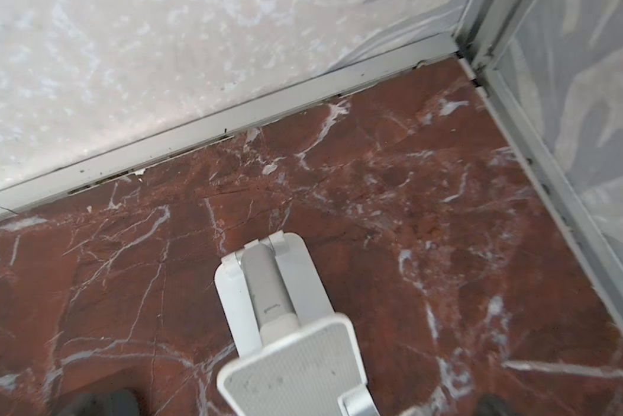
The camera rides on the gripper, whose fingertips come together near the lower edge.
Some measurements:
How far forward along the gripper's axis does the white phone stand located at [293, 380] sit relative to the gripper's fingertips? In inches, please. Digits only.
2.8
How far must I translate sideways so my jaws align with the white phone stand located at [293, 380]? In inches, please. Digits only. Count right as positive.
0.3
